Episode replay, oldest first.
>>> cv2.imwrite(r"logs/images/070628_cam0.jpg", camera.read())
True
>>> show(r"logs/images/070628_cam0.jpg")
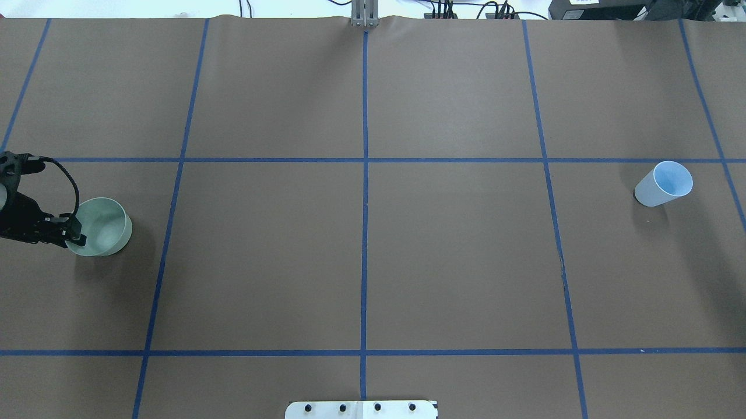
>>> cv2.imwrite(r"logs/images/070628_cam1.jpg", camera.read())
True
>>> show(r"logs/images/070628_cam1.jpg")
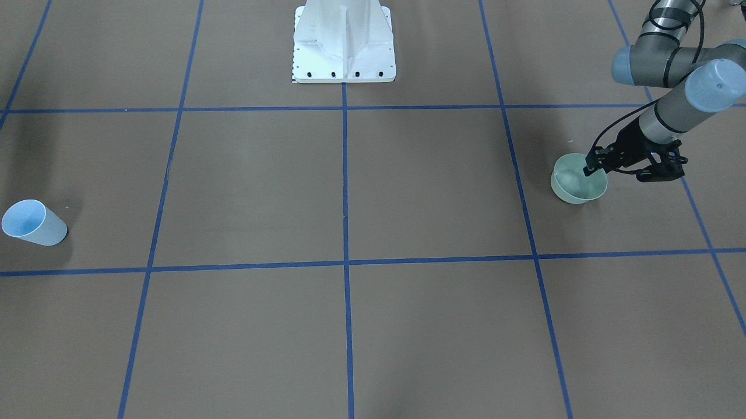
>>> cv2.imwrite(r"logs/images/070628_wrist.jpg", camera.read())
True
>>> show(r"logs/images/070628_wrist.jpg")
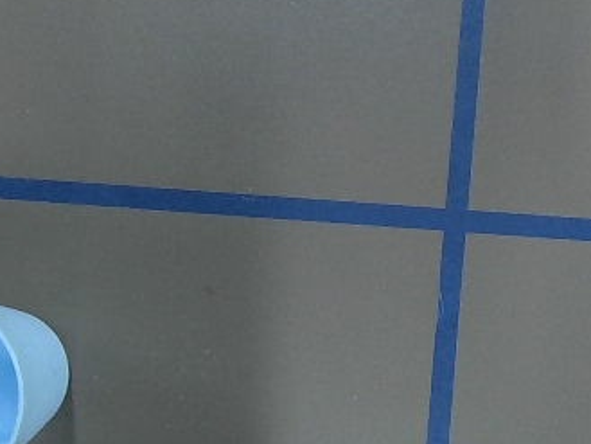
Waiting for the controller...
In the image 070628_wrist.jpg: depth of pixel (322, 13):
37.7 cm.
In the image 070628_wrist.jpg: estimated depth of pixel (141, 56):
38.1 cm.
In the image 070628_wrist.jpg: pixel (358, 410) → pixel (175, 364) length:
8.5 cm.
